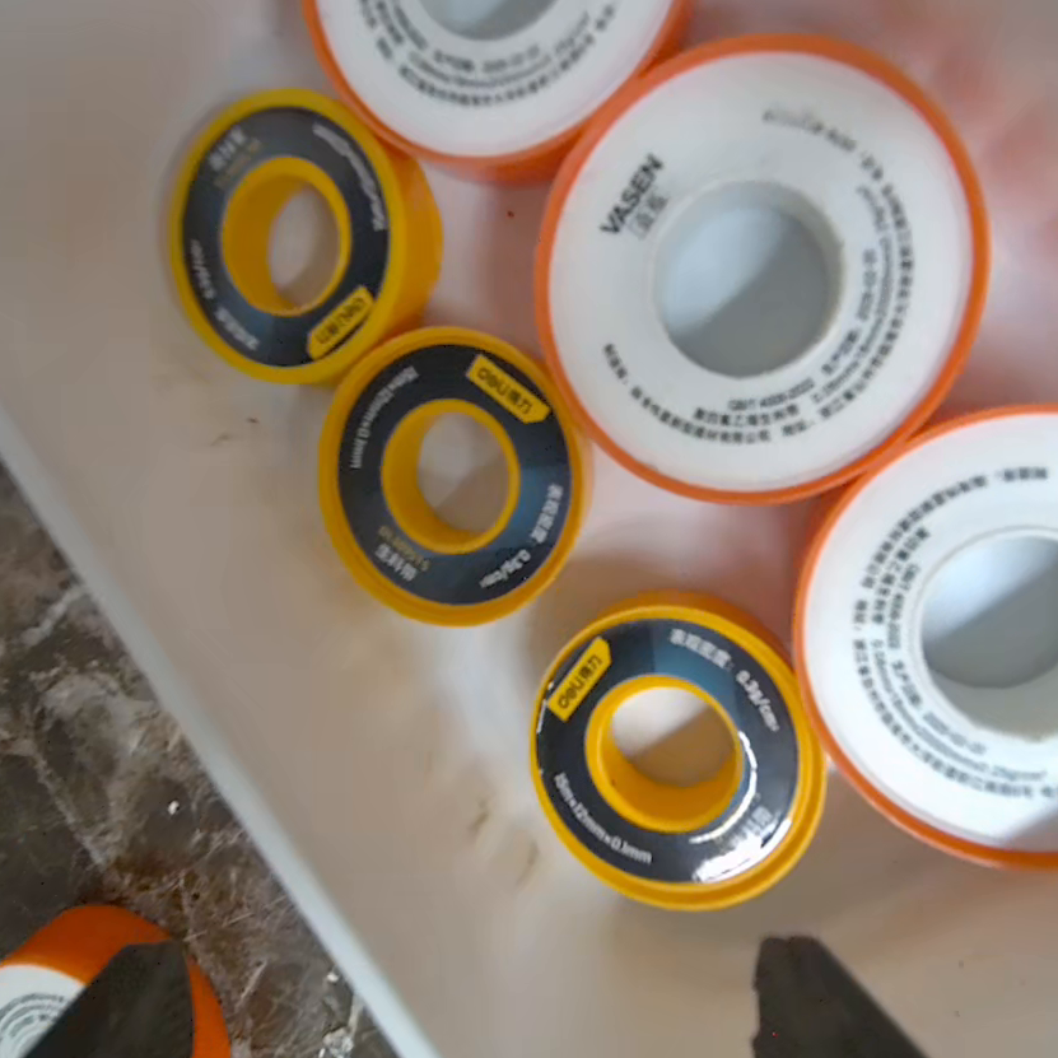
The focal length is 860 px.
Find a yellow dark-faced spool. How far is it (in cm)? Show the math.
Pixel: (284, 149)
Opposite edges: (185, 159), (404, 324)
Apparent size = sqrt((404 - 185)^2 + (324 - 159)^2) = 274 px
Real size ≈ 5.7 cm
Depth = focal length * real size / apparent size = 860 * 5.7 / 274 = 17.9 cm
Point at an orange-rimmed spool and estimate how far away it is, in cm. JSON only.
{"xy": [29, 987], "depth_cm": 21.7}
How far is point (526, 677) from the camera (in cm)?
19.0
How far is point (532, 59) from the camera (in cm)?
14.9
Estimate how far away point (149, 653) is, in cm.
14.1
